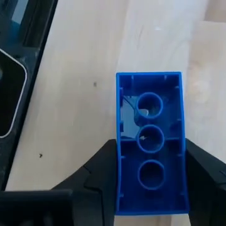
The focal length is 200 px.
What's the blue block at <150, 141>'s width? 29mm
what length is the blue block at <150, 141> 61mm
